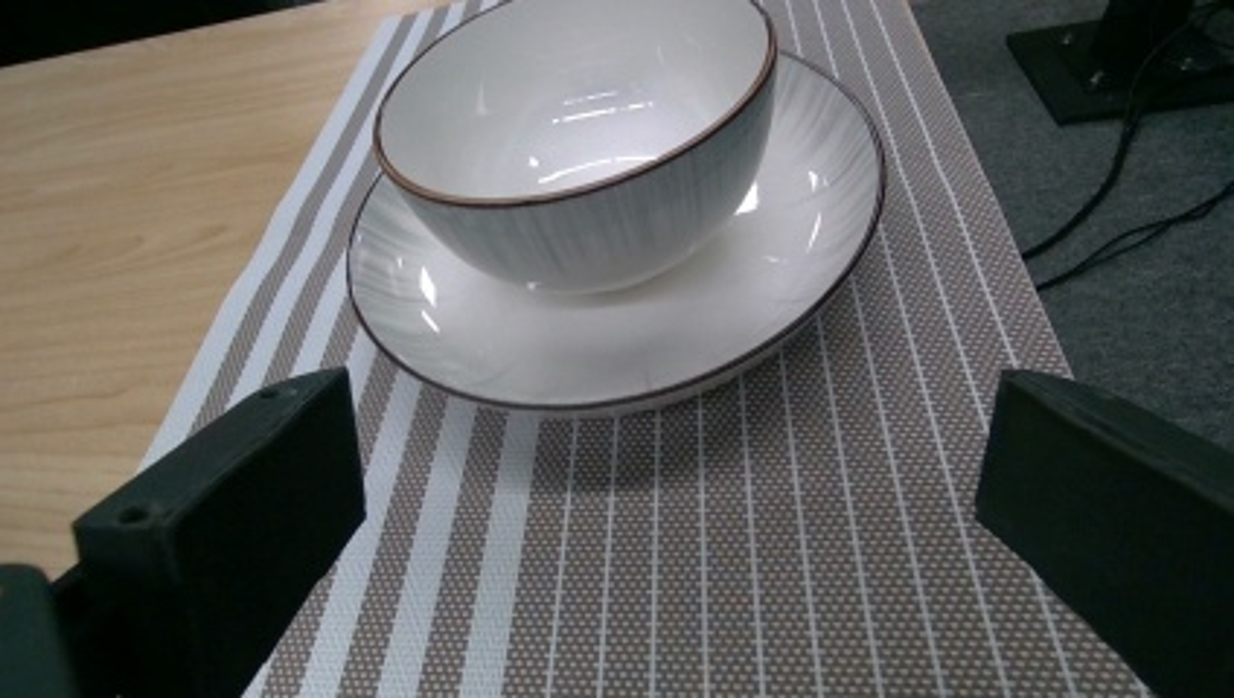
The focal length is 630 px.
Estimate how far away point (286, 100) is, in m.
0.38
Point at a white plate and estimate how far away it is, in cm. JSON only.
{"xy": [615, 353], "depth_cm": 20.2}
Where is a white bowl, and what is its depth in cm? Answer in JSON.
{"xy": [577, 120], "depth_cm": 24.7}
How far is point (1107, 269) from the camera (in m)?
0.96
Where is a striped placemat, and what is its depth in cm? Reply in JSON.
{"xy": [726, 545], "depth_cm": 16.7}
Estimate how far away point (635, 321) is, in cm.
20.9
